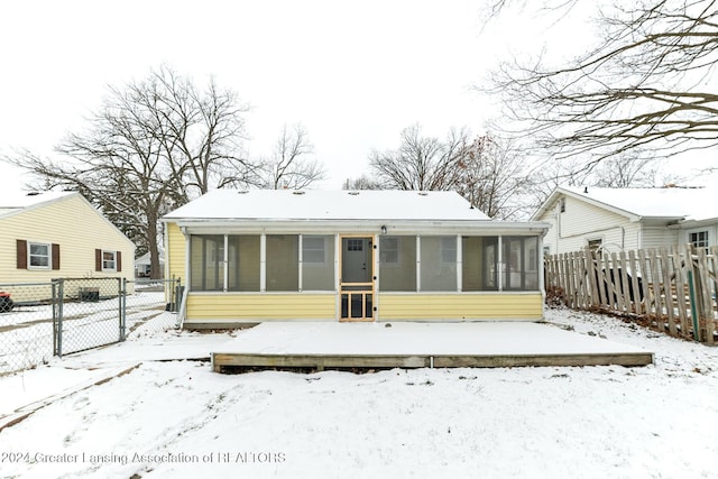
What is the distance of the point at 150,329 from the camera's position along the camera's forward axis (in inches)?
298

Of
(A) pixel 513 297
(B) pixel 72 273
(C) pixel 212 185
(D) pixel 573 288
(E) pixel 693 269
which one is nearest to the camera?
(E) pixel 693 269

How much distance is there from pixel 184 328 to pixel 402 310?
501cm

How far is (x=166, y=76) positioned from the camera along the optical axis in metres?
21.4

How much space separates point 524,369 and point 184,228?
283 inches

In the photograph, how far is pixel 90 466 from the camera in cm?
261

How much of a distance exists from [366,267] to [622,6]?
6.58 m

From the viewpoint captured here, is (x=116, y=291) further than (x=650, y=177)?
No

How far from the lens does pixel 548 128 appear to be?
638 centimetres

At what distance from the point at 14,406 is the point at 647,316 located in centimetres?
1051

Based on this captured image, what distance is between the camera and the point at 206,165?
22.0 m

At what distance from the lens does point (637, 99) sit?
598cm

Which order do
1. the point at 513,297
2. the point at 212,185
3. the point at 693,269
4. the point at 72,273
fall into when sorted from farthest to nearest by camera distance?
the point at 212,185, the point at 72,273, the point at 513,297, the point at 693,269

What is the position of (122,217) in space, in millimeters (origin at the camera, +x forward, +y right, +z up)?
(22125, -16539, 1571)

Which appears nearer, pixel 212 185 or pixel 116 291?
pixel 116 291

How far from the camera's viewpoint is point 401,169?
28828 millimetres

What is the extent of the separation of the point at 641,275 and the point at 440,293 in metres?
4.39

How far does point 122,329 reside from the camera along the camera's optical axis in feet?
21.0

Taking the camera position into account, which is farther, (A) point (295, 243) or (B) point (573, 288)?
(B) point (573, 288)

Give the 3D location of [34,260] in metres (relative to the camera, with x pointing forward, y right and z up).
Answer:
(12.67, -13.03, -0.85)

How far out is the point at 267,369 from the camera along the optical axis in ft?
15.7

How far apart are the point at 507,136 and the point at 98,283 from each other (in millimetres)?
18395

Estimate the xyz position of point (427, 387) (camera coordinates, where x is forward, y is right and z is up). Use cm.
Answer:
(404, 88, -189)
